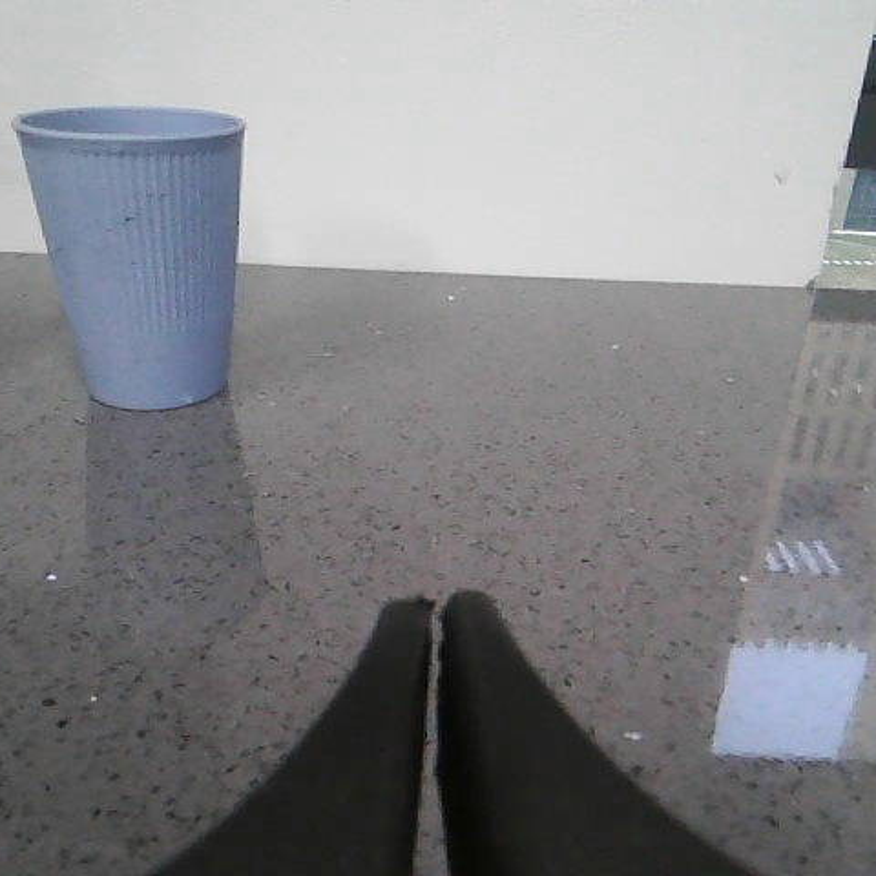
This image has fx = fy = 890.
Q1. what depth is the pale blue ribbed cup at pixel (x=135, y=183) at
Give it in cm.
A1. 31.0 cm

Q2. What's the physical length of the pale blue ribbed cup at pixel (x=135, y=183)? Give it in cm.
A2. 12.3 cm

